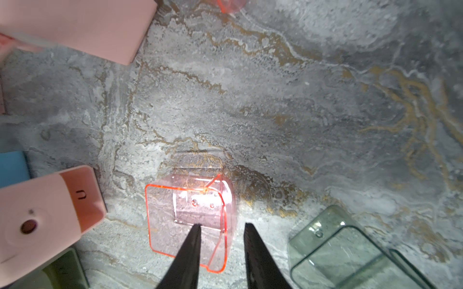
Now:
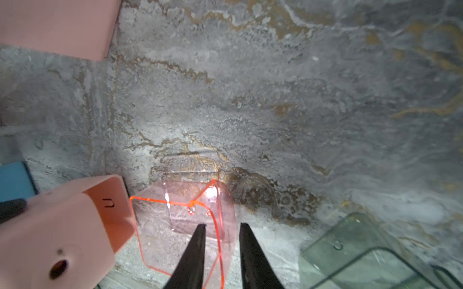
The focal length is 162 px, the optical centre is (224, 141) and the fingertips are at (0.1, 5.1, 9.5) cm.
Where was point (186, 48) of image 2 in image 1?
[205, 63]
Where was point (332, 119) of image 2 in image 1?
[318, 130]
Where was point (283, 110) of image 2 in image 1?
[281, 120]
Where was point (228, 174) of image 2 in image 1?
[232, 171]
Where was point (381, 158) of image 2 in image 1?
[352, 162]
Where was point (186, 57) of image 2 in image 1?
[204, 70]
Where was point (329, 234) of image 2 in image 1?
[312, 224]
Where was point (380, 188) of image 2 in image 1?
[351, 186]
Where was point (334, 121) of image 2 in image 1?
[319, 132]
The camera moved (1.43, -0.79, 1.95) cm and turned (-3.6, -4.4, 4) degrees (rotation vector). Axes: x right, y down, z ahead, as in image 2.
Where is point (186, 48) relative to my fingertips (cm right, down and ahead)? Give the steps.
Match in image 1: (205, 63)
Lens distortion: small
Corrected for the turn = (205, 63) rotated by (3.6, 4.4, -4) degrees = (211, 52)
Shift in x = 211 - 186 = 25 px
Pixels from centre = 211 - 224 = -13 px
Depth = (focal length * move right - pixels from centre * move ahead) / shift = (162 * 1.43 - (-13) * 1.95) / 25 = (231.66 - (-25.35)) / 25 = 257.01 / 25 = 10.3 cm
Right of the camera ~ -2.4 cm
Down from the camera ~ -5.5 cm
From the fingertips = (right, down, depth) - fingertips = (-2.4, -5.5, 10.3) - (0.1, 5.1, 9.5) = (-2.5, -10.6, 0.8) cm
Is that point where the fingertips would close? no
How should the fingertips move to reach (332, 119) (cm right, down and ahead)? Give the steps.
Match in image 1: (318, 130)
Lens distortion: small
Corrected for the turn = (318, 130) rotated by (3.6, 4.4, -4) degrees = (335, 112)
Shift in y = 112 - 119 = -7 px, too small to triangulate
Depth ~ 8.5 cm
Right of the camera = (x - centre x) * depth / focal length = (332 - 224) * 8.5 / 162 = 5.7 cm
Down from the camera = (y - centre y) * depth / focal length = (119 - 141) * 8.5 / 162 = -1.2 cm
From the fingertips = (right, down, depth) - fingertips = (5.7, -1.2, 8.5) - (0.1, 5.1, 9.5) = (5.6, -6.3, -1.0) cm
Is that point where the fingertips would close? no
